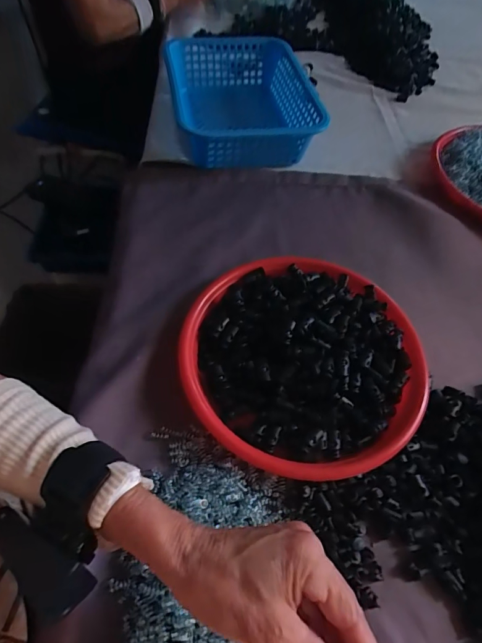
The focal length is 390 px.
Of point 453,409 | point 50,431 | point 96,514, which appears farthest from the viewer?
point 453,409

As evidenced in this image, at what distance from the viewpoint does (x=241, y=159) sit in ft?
1.95

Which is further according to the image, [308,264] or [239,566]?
[308,264]

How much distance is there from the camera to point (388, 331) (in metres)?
0.44

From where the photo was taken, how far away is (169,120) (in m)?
0.72

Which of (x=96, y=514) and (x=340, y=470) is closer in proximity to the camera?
(x=96, y=514)

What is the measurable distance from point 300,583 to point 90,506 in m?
0.13

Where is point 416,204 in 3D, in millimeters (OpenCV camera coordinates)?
(265, -176, 591)

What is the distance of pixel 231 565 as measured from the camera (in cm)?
21.3

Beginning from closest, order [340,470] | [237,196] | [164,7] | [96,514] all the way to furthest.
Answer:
[96,514], [340,470], [237,196], [164,7]

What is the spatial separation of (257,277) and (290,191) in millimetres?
188

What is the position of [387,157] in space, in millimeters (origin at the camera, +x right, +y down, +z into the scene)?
(246, -275, 658)

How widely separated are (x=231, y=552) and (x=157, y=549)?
42 mm

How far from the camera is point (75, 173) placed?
39.51 inches

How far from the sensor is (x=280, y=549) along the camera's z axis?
217 millimetres

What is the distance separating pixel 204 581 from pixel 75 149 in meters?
1.06

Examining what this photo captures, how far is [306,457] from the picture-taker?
0.37 metres

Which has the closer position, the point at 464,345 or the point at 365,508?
the point at 365,508

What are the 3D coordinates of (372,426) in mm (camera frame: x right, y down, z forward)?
(130, 104, 386)

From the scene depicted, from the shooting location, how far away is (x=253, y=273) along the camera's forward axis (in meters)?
0.47

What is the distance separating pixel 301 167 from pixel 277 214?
0.12 meters

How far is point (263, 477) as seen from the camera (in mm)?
361

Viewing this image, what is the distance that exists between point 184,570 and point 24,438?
13.7 cm
